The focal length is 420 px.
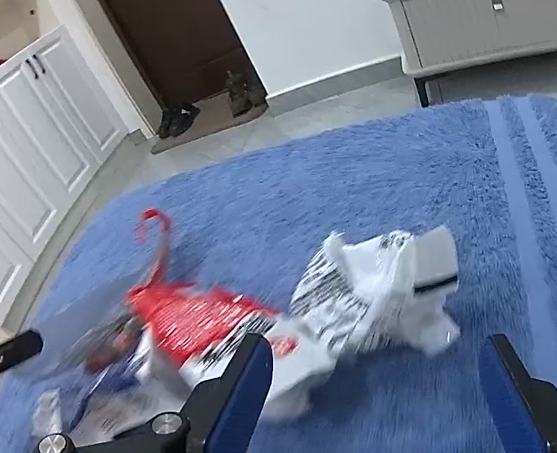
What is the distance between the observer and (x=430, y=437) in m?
0.156

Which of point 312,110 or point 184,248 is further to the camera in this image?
point 312,110

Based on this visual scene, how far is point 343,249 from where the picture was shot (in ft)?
0.748

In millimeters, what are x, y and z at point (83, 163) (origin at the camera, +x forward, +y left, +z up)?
(2139, 1113, 343)

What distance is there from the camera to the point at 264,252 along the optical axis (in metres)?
0.307

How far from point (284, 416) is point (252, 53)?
1609 mm

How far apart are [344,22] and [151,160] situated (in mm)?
1246

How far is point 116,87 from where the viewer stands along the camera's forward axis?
7.501 ft

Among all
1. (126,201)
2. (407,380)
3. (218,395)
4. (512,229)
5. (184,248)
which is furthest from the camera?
(126,201)

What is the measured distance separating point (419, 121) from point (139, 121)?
7.842 feet

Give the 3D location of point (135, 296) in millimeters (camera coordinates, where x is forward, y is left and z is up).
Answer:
(260, 96, -44)

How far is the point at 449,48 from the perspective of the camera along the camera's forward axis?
110.1cm

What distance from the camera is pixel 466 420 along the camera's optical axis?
6.02 inches

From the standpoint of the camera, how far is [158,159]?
2095 mm

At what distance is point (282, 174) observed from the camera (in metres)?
0.373

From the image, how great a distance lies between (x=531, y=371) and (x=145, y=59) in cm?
265.2

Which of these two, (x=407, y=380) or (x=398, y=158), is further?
(x=398, y=158)

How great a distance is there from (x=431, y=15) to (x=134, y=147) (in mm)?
1996

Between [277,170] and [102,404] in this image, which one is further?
[277,170]

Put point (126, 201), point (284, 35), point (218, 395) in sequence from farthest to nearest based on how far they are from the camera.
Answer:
1. point (284, 35)
2. point (126, 201)
3. point (218, 395)

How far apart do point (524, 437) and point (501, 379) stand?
1.9 centimetres

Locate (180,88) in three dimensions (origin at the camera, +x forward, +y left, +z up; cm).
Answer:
(245.1, 64.3, 84.4)

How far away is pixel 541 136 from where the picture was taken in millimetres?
249
